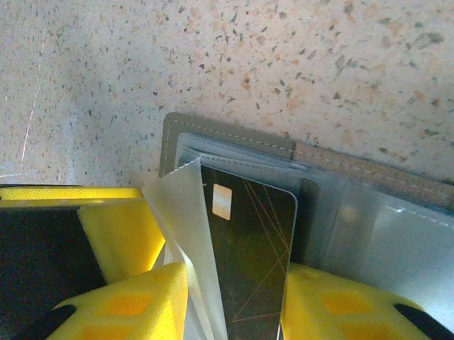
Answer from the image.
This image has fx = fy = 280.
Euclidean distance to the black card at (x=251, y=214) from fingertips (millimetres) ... 23
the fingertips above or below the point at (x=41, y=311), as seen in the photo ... above
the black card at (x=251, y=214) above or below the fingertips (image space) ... above
